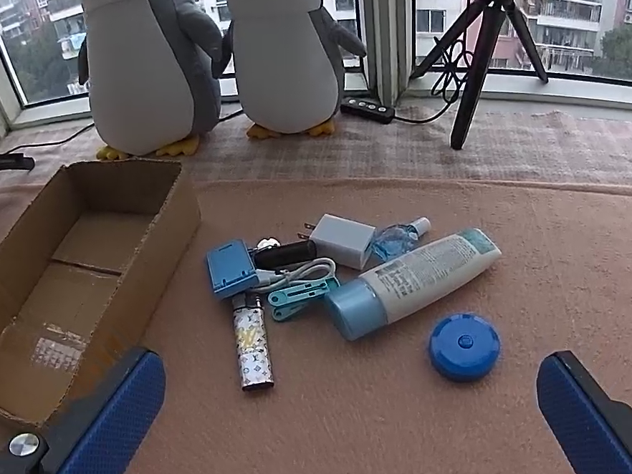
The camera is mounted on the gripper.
Of the two, the white tube at x=400, y=287 and the black tripod at x=496, y=6, which is closest to the camera? Reply in plain English. Should be the white tube.
How wide is the white tube at x=400, y=287 from the gripper's point of view? Reply in plain English. I'd estimate 42 mm.
Not the pixel distance, the real one: how far is the black tripod at x=496, y=6 from the white tube at x=400, y=287? Reply in plain English. I get 311 mm.
